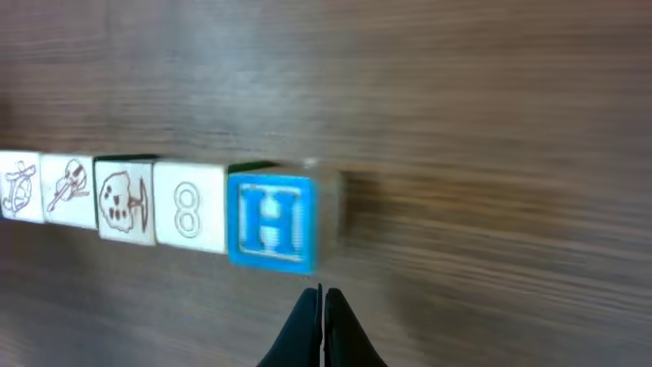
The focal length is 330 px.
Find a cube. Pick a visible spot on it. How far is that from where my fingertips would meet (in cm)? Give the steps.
Where the fingertips would meet: pixel (322, 303), depth ≈ 9.5 cm
Cube: pixel (18, 162), depth ≈ 13.8 cm
Forward = object depth - fingertip depth = 13.8 - 9.5 = 4.3 cm
Right of the fingertips ≈ -12.8 cm
Down from the fingertips ≈ -4.3 cm
Distance = √(forward² + right² + down²) = √(4.3² + (-12.8)² + (-4.3)²) = 14.2 cm
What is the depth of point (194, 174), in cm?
10.9
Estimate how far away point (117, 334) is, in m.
0.17
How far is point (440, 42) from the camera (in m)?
0.11
